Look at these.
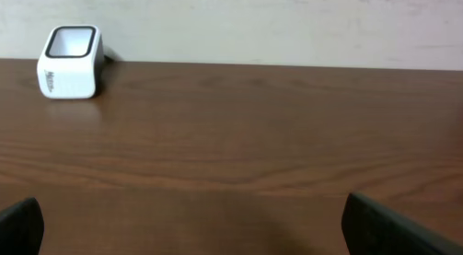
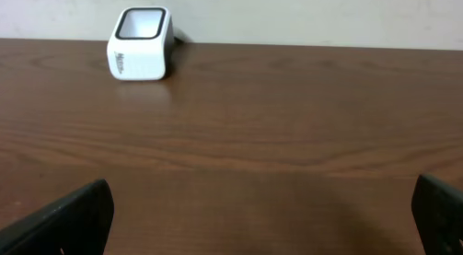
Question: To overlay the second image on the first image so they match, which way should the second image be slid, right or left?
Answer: Left.

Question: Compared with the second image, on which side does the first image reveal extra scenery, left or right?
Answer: Right.

